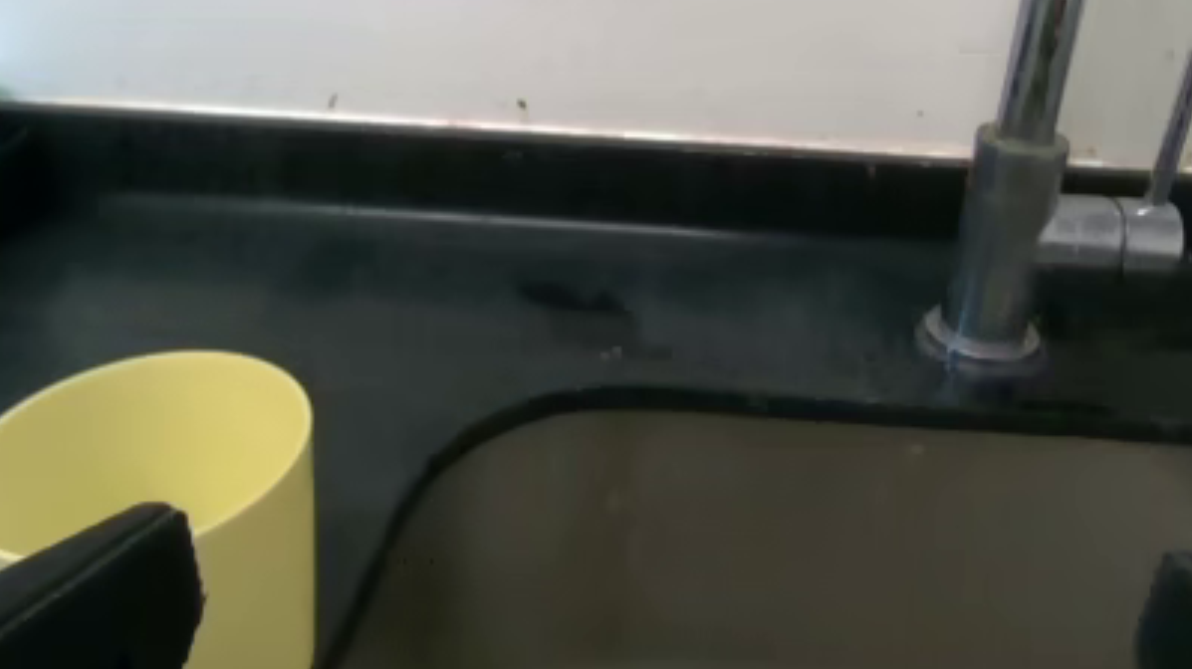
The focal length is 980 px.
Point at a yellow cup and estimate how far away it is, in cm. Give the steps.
Pixel: (177, 431)
Opposite edges: (58, 384), (309, 665)
Span in pixels = √((309 − 58)² + (665 − 384)²) = 377 px
True span ≈ 9.8 cm
Depth = focal length × true span ÷ span in pixels = 980 × 9.8 ÷ 377 = 25.5 cm
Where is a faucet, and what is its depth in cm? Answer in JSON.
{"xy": [1026, 225], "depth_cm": 39.5}
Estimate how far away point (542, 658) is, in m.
0.430
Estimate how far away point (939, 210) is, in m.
0.499
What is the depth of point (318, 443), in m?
0.357
